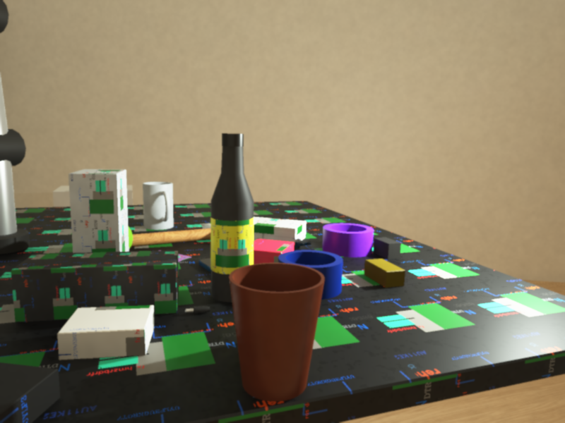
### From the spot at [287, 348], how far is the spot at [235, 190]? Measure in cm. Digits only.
26.8

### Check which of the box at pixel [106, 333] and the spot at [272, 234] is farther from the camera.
spot at [272, 234]

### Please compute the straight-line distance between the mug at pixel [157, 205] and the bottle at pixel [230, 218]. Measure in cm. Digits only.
51.9

